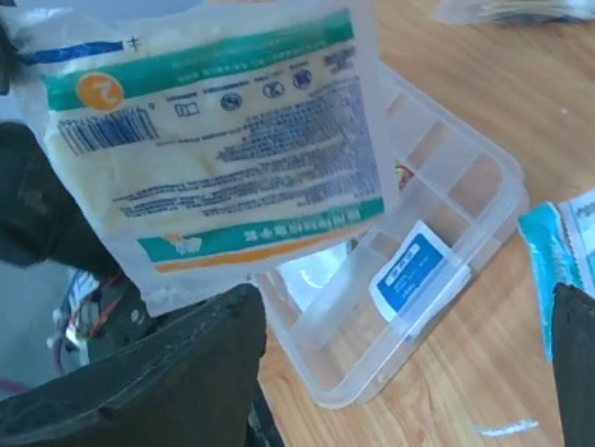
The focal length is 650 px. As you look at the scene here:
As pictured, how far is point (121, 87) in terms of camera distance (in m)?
0.167

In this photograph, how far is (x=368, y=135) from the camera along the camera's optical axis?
186mm

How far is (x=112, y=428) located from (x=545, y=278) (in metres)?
0.236

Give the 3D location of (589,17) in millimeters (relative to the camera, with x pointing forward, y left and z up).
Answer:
(316, -151, 108)

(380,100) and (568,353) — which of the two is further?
(380,100)

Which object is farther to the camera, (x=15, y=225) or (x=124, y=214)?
(x=15, y=225)

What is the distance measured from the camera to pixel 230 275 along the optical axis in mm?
209

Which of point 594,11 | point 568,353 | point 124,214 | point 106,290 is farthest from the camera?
point 106,290

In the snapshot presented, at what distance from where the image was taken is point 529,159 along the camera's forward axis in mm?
322

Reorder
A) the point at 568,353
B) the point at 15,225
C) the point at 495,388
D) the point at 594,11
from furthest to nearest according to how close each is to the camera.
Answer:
1. the point at 15,225
2. the point at 594,11
3. the point at 495,388
4. the point at 568,353

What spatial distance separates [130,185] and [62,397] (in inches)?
4.03

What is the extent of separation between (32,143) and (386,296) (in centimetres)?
28.9

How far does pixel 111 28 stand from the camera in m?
0.162

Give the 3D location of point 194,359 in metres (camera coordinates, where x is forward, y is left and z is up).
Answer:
(0.111, 0.016, -0.022)

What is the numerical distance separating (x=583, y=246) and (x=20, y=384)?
0.533 metres

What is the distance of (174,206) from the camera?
19.2 cm

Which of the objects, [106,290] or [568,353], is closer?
[568,353]

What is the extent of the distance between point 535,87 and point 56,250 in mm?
362

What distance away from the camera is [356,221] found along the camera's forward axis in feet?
0.671

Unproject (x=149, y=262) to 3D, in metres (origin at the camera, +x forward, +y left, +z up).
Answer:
(0.205, 0.043, -0.012)

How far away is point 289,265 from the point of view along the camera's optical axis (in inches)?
16.15

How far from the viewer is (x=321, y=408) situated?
360 mm

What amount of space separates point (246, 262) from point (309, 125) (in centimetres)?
5.1
